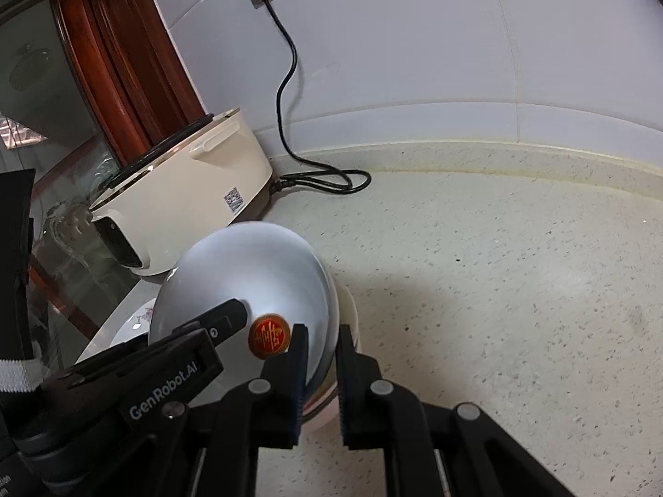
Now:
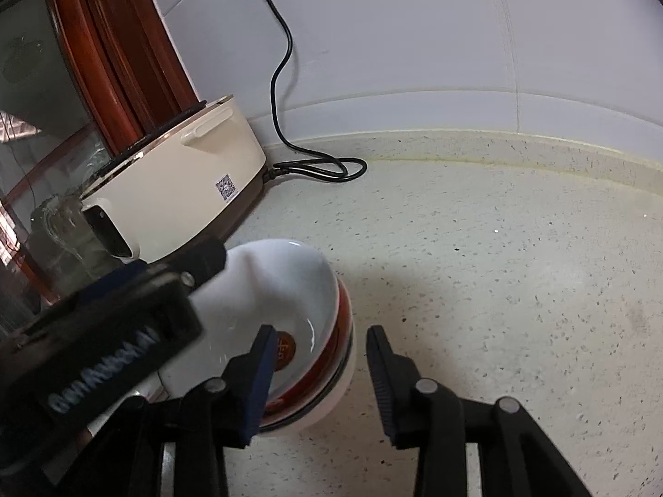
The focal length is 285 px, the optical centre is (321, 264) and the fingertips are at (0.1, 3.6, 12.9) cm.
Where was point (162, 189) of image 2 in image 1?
[172, 201]
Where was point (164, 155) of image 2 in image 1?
[174, 169]
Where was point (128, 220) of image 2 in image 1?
[139, 231]
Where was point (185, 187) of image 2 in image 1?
[194, 199]
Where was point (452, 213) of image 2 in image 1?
[454, 224]
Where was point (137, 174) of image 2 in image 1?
[147, 187]
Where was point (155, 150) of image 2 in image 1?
[165, 164]
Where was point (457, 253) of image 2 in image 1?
[458, 263]
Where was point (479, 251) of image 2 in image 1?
[480, 260]
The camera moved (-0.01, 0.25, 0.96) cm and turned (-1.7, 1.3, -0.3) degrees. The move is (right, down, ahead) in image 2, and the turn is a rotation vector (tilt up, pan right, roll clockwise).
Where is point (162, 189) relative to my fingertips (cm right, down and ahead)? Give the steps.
In image 1: (172, 201)
Lens distortion: too large to triangulate
Depth by eye ≈ 26.8 cm
Right of the camera ≈ -17.4 cm
Down from the camera ≈ -8.2 cm
From the fingertips = (right, down, depth) - fingertips = (-17.4, -8.2, 26.8) - (0.1, 3.6, 12.9) = (-17.5, -11.8, 13.9) cm
Would closing now pinch that exact spot? no
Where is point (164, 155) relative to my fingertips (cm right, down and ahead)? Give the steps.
In image 1: (174, 169)
Lens distortion: too large to triangulate
Depth by eye ≈ 25.9 cm
Right of the camera ≈ -17.0 cm
Down from the camera ≈ -11.8 cm
From the fingertips = (right, down, depth) - fingertips = (-17.0, -11.8, 25.9) - (0.1, 3.6, 12.9) = (-17.1, -15.4, 13.0) cm
Would closing now pinch that exact spot? no
